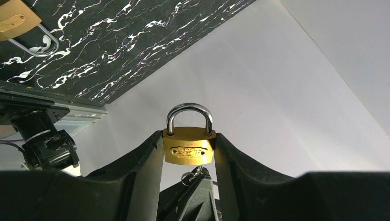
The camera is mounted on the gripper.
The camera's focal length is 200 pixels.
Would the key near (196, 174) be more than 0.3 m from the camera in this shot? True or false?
false

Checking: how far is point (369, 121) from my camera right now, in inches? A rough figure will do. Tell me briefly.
Measured from the camera, point (369, 121) is 25 in away.

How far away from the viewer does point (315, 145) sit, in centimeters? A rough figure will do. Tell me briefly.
Along the camera's viewing axis, point (315, 145) is 65 cm out.

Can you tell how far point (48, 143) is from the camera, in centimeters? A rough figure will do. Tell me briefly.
Relative to the camera, point (48, 143) sits at a depth of 40 cm.

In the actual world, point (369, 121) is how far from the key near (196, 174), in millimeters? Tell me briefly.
The 3D distance between point (369, 121) and the key near (196, 174) comes to 742 mm.

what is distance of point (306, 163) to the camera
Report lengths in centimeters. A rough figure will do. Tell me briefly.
The depth of point (306, 163) is 65 cm.

